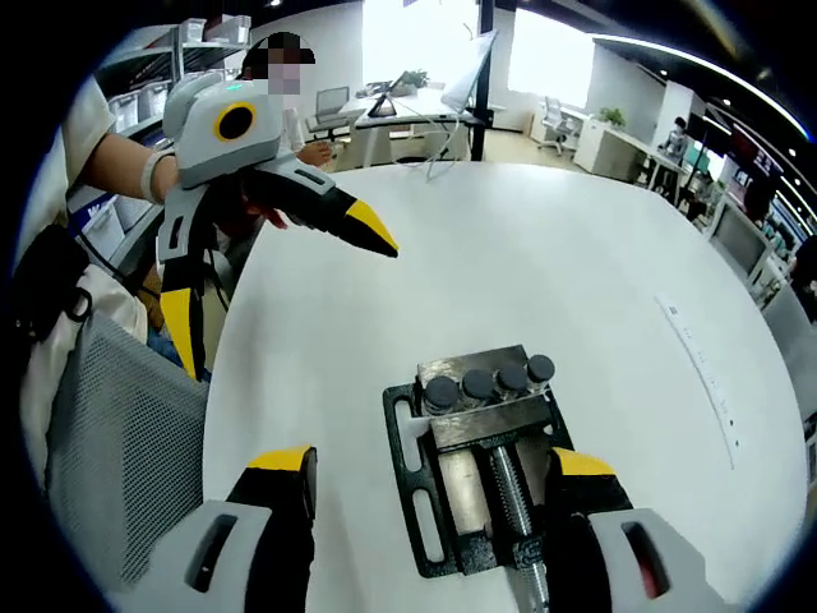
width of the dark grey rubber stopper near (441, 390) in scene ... 2 cm
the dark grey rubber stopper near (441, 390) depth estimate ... 15 cm
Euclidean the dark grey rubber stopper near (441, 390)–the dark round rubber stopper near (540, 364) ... 7 cm
